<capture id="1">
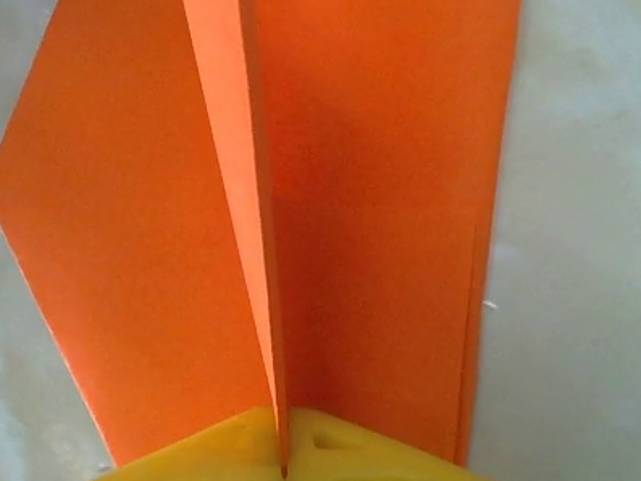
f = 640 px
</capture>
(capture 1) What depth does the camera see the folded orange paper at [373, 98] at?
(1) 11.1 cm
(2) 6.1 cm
(1) 11.1 cm
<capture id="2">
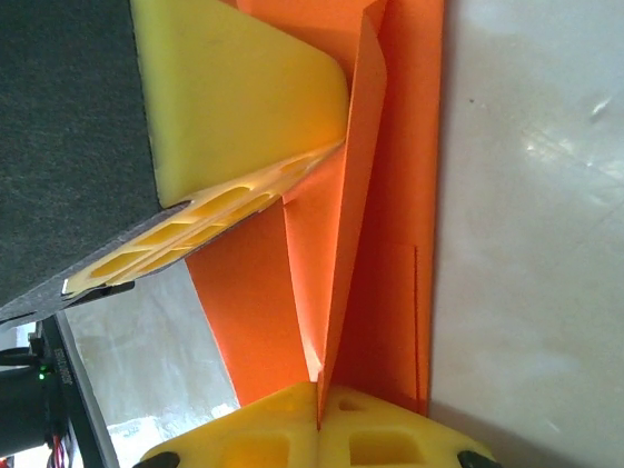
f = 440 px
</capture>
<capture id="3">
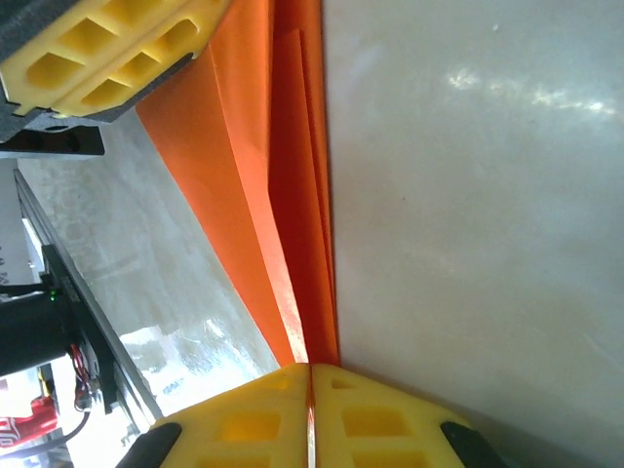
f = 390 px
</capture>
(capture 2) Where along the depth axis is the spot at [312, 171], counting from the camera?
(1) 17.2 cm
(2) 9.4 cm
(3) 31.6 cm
(2) 9.4 cm
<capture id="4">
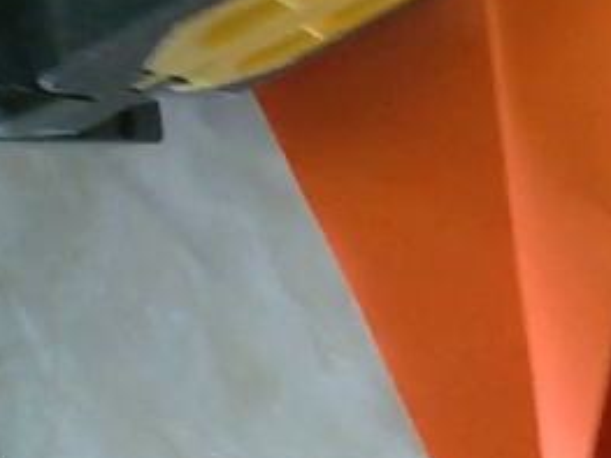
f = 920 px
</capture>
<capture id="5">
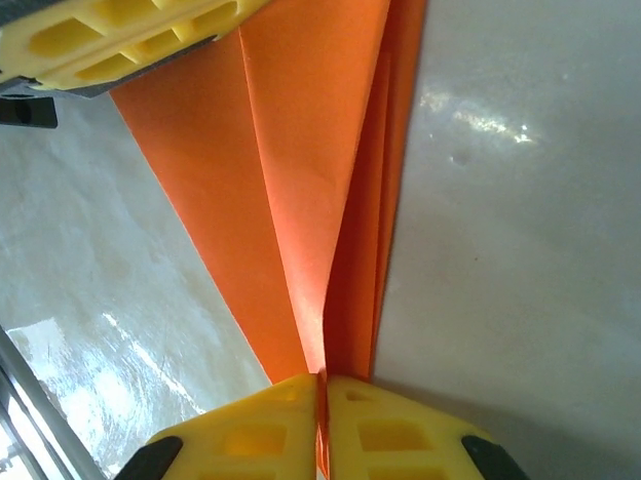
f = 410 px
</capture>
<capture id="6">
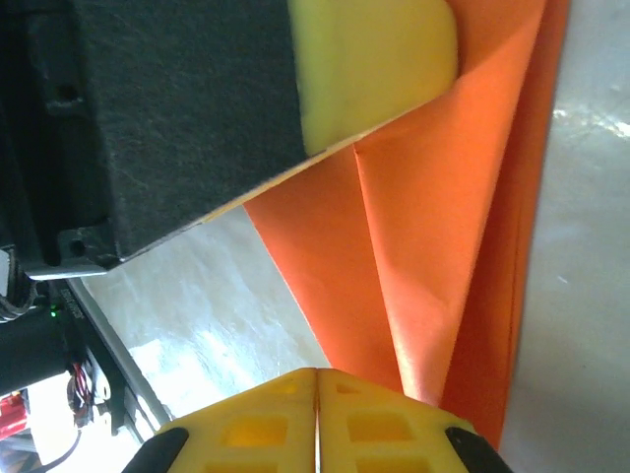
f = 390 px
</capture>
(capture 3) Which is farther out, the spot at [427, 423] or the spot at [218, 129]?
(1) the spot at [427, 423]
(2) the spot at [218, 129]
(2) the spot at [218, 129]
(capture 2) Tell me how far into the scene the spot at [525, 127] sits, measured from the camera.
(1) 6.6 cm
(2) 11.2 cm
(1) 6.6 cm
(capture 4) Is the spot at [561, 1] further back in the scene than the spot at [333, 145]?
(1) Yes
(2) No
(2) No
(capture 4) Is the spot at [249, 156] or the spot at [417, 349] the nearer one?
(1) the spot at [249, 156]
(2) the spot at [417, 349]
(2) the spot at [417, 349]
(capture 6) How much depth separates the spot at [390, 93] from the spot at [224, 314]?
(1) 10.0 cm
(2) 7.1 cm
(1) 10.0 cm
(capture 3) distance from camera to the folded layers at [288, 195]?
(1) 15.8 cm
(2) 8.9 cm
(2) 8.9 cm
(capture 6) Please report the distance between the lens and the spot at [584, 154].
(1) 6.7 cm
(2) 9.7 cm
(1) 6.7 cm
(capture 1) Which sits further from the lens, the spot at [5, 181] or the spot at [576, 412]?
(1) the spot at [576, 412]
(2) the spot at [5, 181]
(2) the spot at [5, 181]
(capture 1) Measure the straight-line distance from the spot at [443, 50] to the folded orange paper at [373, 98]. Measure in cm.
1.5 cm
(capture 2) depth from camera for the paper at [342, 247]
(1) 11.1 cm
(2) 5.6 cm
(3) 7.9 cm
(3) 7.9 cm
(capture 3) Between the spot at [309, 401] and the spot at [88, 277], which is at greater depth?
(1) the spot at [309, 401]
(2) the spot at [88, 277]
(2) the spot at [88, 277]
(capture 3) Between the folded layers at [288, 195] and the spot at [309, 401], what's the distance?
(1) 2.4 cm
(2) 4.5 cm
(2) 4.5 cm
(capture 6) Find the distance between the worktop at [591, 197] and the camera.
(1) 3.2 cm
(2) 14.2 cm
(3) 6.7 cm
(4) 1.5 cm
(3) 6.7 cm
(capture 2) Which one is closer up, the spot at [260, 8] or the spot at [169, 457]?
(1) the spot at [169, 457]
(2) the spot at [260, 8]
(1) the spot at [169, 457]
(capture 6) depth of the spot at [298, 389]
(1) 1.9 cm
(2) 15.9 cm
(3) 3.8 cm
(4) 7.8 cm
(4) 7.8 cm
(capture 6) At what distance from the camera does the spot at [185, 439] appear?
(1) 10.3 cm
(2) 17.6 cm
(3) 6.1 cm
(3) 6.1 cm
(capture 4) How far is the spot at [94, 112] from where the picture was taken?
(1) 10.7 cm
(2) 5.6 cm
(1) 10.7 cm
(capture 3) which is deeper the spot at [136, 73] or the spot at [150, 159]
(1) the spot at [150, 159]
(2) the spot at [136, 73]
(1) the spot at [150, 159]
